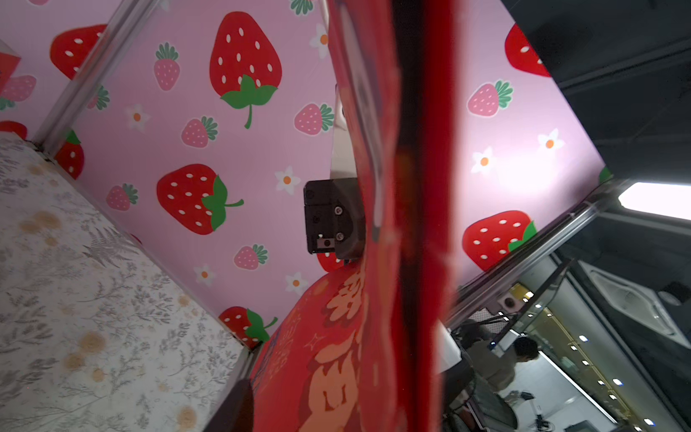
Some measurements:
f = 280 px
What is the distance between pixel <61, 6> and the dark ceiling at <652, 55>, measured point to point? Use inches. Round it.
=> about 98 in
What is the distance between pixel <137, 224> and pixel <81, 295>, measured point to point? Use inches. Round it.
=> about 11 in
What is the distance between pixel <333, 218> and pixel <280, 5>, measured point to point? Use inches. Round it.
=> about 22 in
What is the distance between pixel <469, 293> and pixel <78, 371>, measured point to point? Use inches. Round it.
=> about 30 in
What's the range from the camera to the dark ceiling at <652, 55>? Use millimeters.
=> about 1678 mm
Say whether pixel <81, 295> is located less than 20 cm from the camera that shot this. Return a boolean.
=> false
